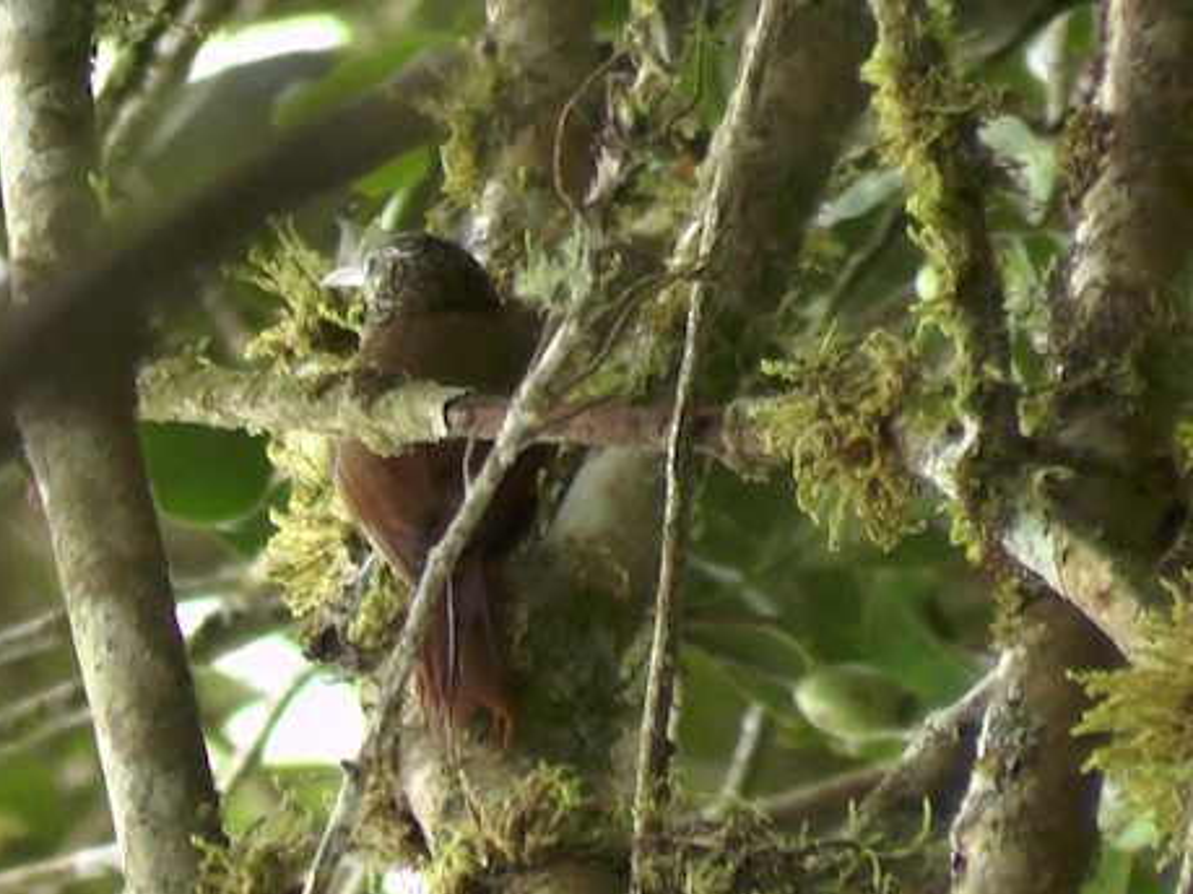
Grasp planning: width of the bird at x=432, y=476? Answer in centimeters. 7.1
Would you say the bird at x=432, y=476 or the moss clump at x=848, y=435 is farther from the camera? bird
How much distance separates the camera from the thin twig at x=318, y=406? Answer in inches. 42.0
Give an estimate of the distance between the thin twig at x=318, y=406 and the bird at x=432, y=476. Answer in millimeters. 54
